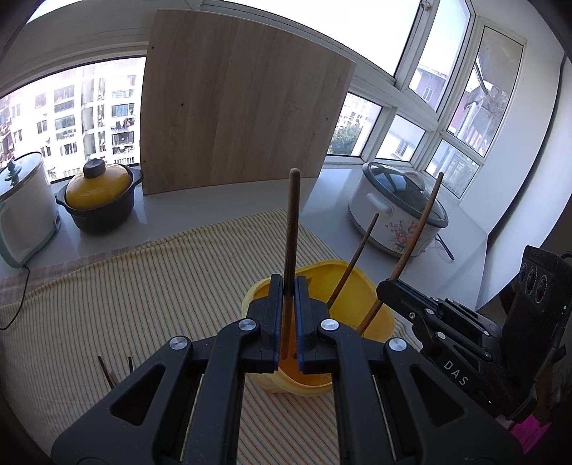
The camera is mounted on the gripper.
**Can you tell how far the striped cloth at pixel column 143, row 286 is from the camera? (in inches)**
10.8in

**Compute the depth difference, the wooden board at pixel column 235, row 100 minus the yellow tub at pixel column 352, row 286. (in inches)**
6.5in

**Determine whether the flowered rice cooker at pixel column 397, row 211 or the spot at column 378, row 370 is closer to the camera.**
The spot at column 378, row 370

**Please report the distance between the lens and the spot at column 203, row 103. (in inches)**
14.8in

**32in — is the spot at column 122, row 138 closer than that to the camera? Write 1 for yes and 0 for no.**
1

